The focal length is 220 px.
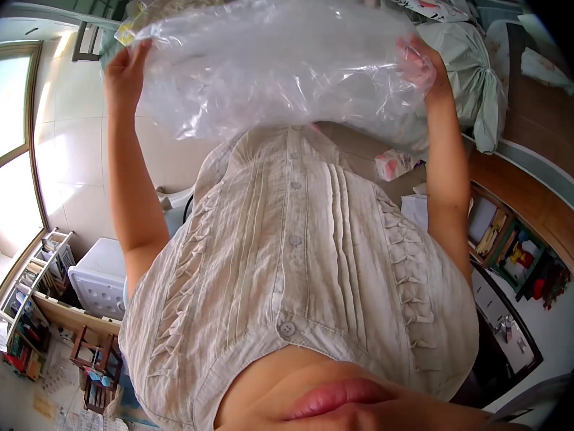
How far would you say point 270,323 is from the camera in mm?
163

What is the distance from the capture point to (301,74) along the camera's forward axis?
0.989ft

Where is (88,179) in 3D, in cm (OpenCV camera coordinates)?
(-228.7, -45.8, 175.7)

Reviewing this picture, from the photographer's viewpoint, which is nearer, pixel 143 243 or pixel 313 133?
pixel 143 243

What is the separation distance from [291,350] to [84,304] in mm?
1839

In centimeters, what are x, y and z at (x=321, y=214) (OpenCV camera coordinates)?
(4.2, -0.2, 26.2)

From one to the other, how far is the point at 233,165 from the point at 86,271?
1412 millimetres

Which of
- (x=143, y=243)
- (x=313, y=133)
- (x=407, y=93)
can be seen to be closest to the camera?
(x=407, y=93)

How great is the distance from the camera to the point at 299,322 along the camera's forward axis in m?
0.162

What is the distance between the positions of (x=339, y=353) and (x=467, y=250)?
25.6 cm

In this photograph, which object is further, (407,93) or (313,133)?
(313,133)

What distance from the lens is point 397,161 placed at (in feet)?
4.595

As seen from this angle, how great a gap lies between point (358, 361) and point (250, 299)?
108 millimetres

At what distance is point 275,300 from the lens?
0.178m

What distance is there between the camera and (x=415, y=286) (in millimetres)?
193

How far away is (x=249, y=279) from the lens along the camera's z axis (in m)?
0.198

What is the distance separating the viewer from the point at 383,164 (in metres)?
1.403

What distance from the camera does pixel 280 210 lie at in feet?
0.860

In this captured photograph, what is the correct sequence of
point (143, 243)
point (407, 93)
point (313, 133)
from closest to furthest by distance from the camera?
point (407, 93) → point (143, 243) → point (313, 133)

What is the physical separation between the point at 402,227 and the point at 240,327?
0.200 meters

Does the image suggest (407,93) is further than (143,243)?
No

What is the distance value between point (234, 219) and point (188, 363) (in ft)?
0.533

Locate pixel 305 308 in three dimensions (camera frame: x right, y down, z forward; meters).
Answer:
(0.017, 0.077, 0.171)
